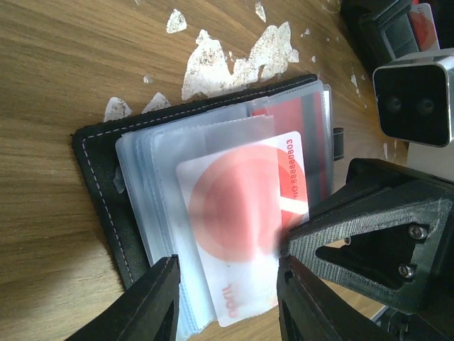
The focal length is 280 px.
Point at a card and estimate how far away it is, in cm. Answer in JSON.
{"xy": [245, 192], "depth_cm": 11.1}
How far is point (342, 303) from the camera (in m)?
0.061
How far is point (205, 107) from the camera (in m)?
0.124
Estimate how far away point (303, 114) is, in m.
0.159
